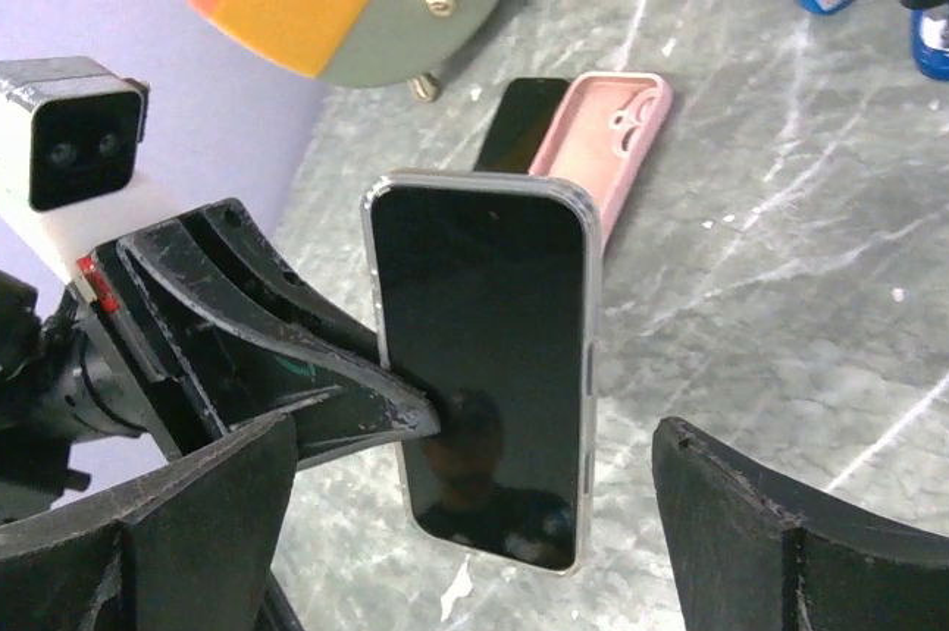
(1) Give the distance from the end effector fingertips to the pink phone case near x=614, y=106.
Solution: Approx. 280mm
